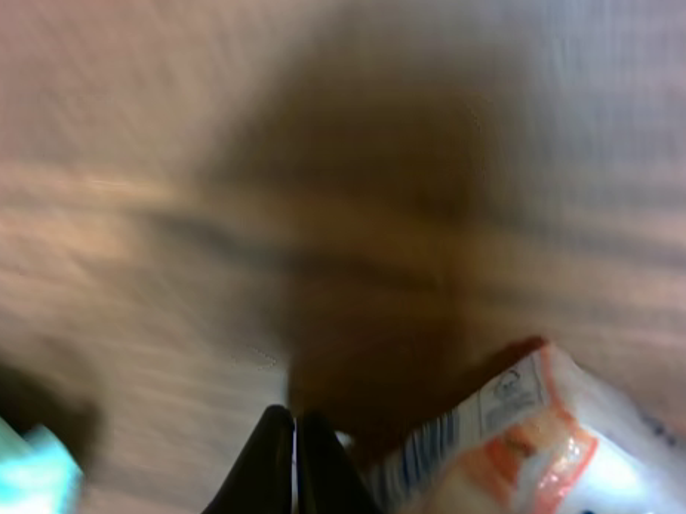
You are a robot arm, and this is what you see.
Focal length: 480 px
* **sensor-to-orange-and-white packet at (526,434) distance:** 82 millimetres.
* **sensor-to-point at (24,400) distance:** 115 millimetres.
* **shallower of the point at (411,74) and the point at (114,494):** The point at (411,74).
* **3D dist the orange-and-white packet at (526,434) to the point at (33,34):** 118 millimetres.
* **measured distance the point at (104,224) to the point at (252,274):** 34 millimetres.
